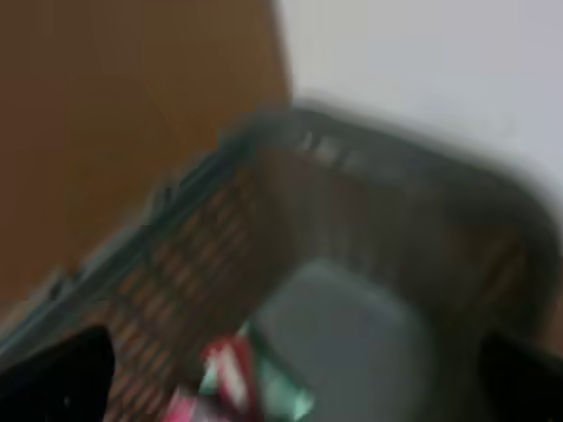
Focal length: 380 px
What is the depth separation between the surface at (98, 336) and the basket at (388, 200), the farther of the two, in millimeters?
275mm.
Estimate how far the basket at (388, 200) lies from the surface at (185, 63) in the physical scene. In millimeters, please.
321mm.
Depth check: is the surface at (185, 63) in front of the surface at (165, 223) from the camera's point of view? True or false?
False.
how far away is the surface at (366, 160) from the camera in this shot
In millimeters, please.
348mm.
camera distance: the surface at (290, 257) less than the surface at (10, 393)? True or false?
False.
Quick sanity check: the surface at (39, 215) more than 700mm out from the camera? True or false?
False.
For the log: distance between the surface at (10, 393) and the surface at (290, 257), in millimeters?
484mm.
